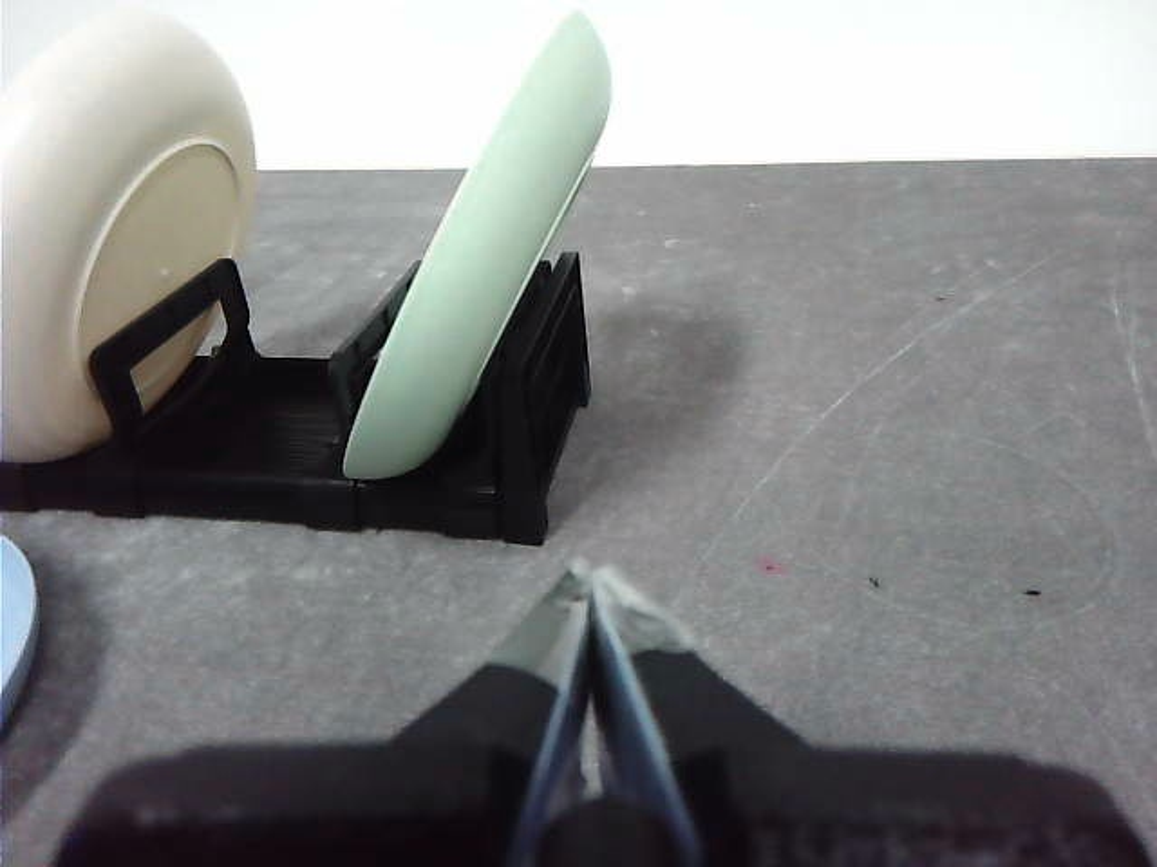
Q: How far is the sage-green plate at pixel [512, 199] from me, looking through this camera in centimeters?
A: Somewhere near 24.0 cm.
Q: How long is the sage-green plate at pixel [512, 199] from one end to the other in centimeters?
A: That's around 17.2 cm.
